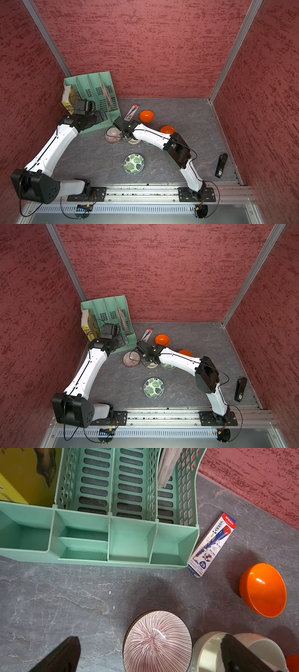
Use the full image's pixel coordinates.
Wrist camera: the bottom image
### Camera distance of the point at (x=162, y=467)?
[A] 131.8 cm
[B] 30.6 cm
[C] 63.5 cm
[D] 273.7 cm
B

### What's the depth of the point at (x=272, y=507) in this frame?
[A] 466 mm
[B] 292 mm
A

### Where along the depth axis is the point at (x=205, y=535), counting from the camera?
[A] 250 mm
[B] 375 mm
B

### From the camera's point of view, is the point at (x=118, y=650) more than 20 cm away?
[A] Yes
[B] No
A

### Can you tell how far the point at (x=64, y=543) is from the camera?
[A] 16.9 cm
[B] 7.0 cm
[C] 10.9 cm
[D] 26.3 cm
D

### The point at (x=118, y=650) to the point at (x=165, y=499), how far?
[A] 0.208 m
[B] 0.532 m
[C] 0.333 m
C

